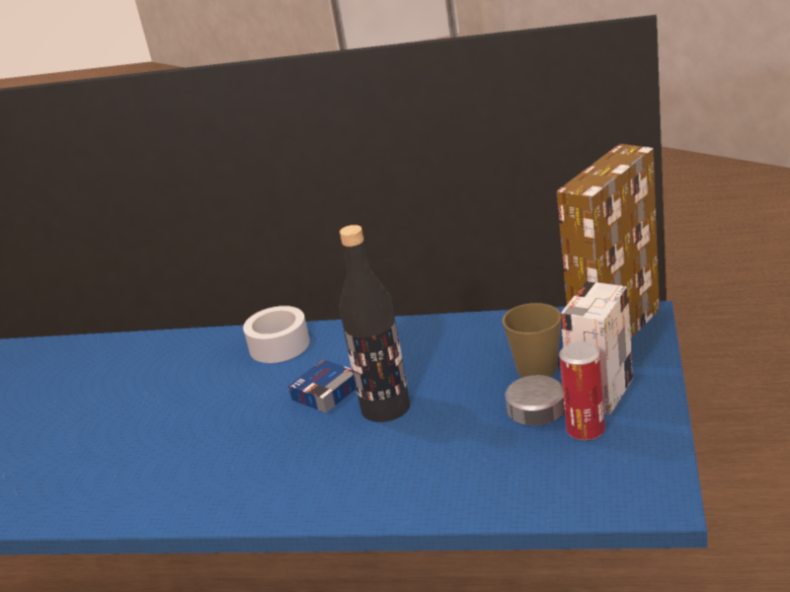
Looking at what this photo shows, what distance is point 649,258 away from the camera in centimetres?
162.9

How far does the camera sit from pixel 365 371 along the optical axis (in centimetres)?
150.8

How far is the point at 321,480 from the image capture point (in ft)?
4.767

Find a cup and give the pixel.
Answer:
(533,345)

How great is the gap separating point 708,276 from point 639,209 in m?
1.640

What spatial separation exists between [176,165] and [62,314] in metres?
0.495

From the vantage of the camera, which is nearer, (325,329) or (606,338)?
(606,338)

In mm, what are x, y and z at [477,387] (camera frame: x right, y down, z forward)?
(126, 139, 1589)

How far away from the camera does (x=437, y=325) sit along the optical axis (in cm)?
176.6

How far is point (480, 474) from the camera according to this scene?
4.628 feet

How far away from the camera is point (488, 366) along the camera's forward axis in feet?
5.359

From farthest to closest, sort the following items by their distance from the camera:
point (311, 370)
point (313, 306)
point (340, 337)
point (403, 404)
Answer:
point (313, 306) > point (340, 337) > point (311, 370) > point (403, 404)

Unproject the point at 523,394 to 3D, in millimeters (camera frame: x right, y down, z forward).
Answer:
(185, 141, 1495)

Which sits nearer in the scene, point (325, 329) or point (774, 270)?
point (325, 329)

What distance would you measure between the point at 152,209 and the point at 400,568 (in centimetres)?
93.2

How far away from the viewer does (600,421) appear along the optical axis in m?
1.426

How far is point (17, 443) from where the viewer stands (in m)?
1.653

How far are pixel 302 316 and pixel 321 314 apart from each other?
49.3cm
